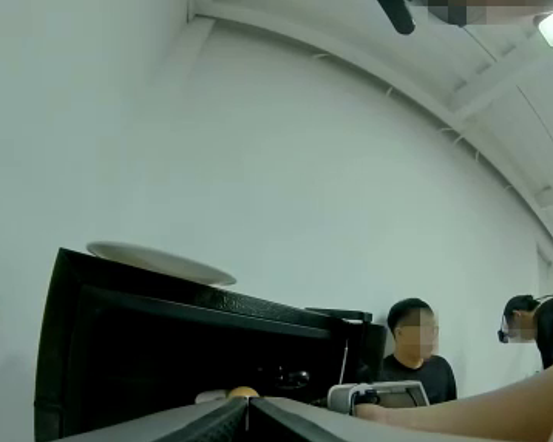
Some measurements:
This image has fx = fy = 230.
Prompt: The top plate @ <158, 261> further away than the surface at <388, 309>?
Response: no

Prompt: How far into the scene is the surface at <312, 129>, counting from the camera?
Response: 1.31 meters

Prompt: The surface at <329, 82> vs the surface at <322, 204>: how much deeper into the scene is the first?
Response: 0.31 meters

Prompt: Between the surface at <42, 340> and the surface at <277, 113>, which is nearer the lens?
Response: the surface at <42, 340>

Prompt: Estimate the camera's range to the surface at <411, 201>.
Response: 1.42 meters

Prompt: How far do you reckon the surface at <322, 204> is from the top plate @ <158, 261>?
Response: 1.08 meters

